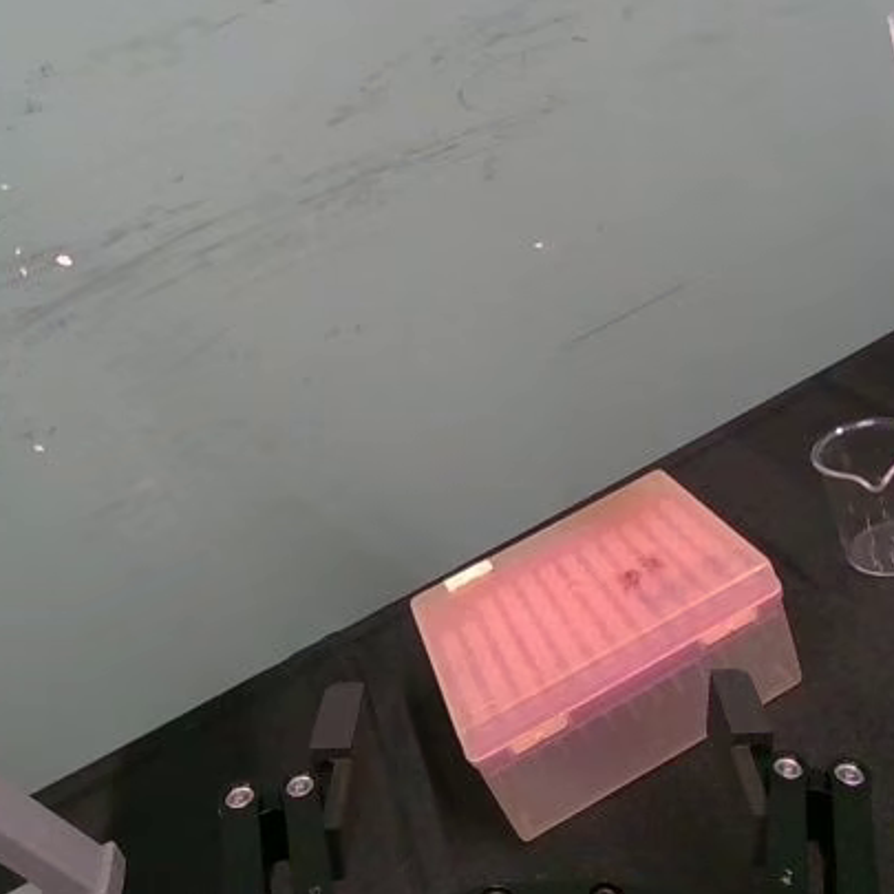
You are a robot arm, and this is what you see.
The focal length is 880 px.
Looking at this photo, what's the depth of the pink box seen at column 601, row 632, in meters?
~0.305 m
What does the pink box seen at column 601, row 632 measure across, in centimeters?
~12.0 cm
